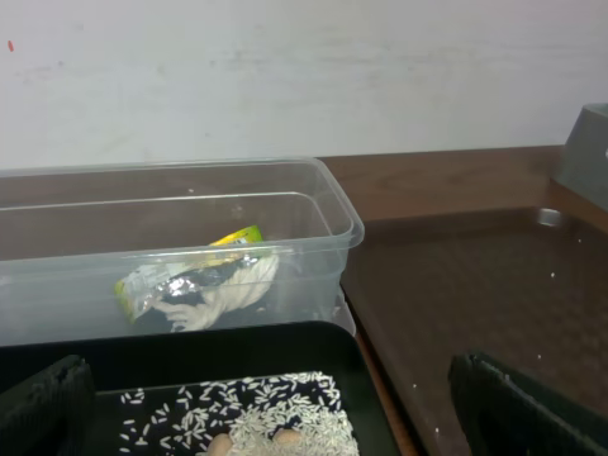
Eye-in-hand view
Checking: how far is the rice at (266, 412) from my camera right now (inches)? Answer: 10.1 in
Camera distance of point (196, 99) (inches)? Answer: 21.2 in
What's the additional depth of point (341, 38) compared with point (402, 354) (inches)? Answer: 9.5 in
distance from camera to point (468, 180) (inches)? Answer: 23.0 in
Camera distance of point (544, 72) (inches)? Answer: 25.5 in
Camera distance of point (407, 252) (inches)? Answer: 16.4 in
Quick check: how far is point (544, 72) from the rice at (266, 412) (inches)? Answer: 25.6 in
